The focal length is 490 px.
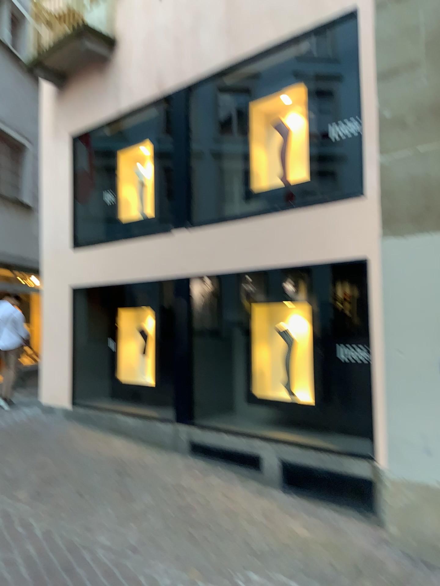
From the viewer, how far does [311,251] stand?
4.45 metres

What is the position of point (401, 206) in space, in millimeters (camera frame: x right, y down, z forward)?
(1430, -634, 3824)

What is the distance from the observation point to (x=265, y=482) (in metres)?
4.64

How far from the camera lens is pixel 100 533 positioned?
3748mm

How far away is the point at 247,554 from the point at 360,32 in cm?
435

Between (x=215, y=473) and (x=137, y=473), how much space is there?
785mm

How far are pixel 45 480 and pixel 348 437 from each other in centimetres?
289

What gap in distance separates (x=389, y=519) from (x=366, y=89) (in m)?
3.47

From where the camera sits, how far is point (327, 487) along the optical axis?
14.1 feet

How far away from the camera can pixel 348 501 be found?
416cm

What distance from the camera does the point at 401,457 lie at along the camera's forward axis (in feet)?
12.0

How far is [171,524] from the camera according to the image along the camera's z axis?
3939 mm

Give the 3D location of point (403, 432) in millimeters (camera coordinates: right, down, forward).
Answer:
(1386, 1100, 3662)

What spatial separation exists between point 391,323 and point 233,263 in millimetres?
1774

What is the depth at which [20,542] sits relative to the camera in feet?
11.6

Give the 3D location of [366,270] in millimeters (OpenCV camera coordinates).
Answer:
(1192, -134, 3930)

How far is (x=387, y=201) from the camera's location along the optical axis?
3873mm
